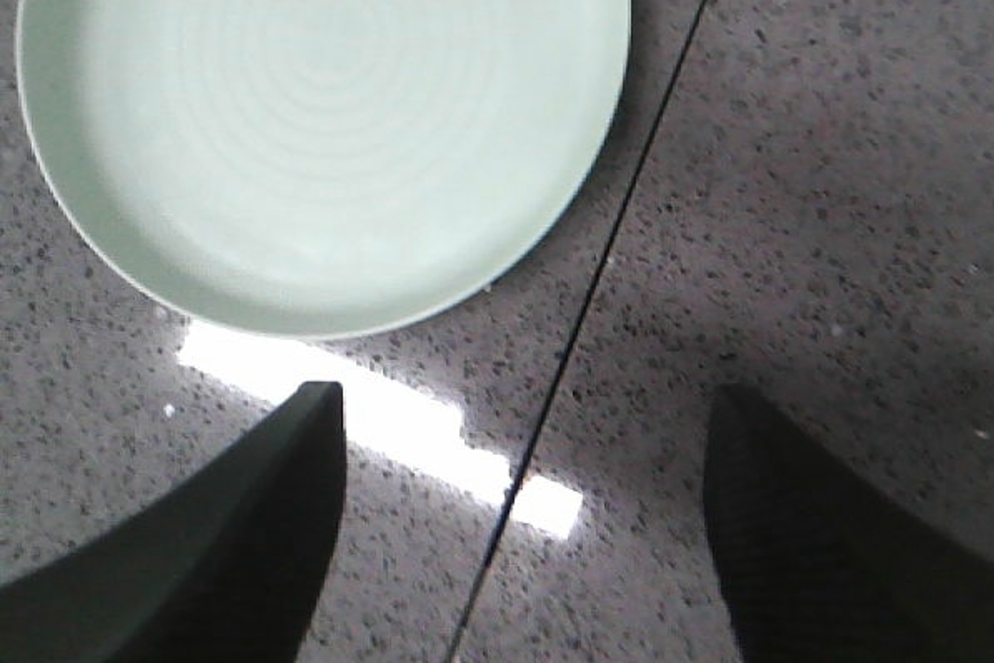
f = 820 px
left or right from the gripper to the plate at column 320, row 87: Left.
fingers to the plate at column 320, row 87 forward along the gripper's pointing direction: 159 mm.
